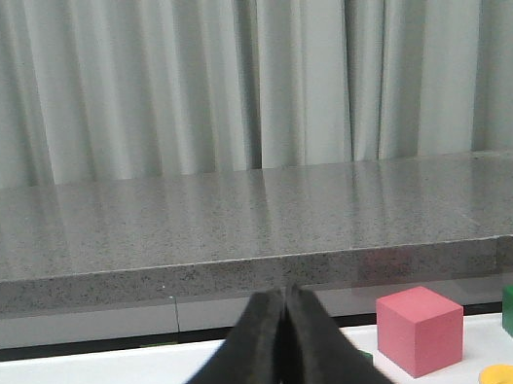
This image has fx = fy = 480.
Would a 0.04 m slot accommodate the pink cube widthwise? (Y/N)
N
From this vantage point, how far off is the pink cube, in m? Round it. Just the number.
0.45
